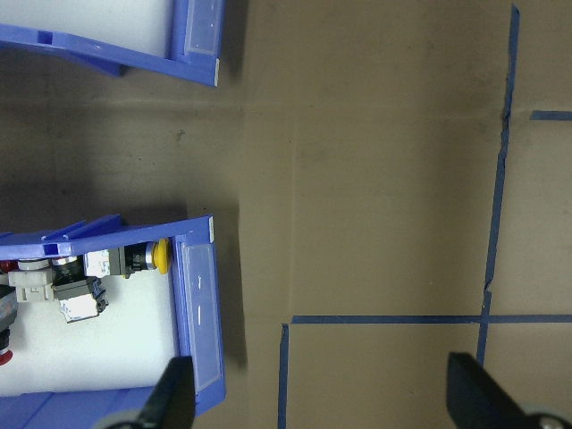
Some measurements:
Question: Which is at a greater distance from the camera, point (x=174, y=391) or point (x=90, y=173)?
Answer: point (x=90, y=173)

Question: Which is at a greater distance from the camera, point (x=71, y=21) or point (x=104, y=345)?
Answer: point (x=104, y=345)

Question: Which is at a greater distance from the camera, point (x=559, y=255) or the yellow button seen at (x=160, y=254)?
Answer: point (x=559, y=255)

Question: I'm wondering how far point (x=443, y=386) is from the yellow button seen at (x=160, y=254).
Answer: ~373 mm

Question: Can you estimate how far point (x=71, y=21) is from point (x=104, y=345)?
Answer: ~336 mm

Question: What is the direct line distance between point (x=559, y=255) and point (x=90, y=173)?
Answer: ~538 mm

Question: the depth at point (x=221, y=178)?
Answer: ~448 mm

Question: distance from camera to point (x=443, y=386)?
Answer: ~506 mm

